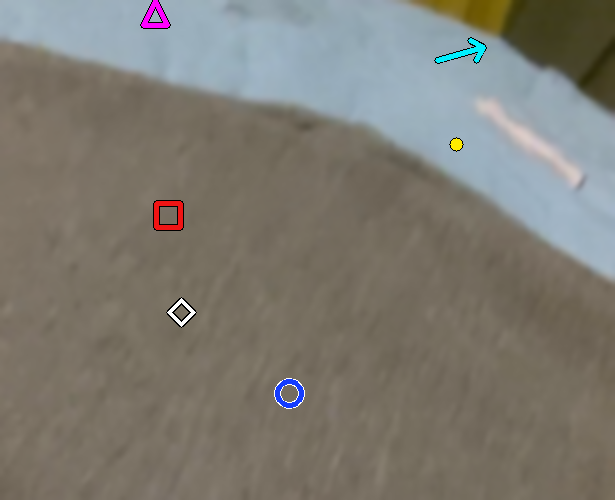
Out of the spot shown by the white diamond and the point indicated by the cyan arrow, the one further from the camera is the point indicated by the cyan arrow.
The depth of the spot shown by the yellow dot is thirty-six centimetres.
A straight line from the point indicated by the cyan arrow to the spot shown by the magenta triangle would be twenty-nine centimetres long.
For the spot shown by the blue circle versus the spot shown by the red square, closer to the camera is the spot shown by the blue circle.
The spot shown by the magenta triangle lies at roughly thirty-eight centimetres from the camera.
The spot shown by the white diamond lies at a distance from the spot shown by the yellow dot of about twenty-two centimetres.
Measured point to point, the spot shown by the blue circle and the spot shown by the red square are eight centimetres apart.
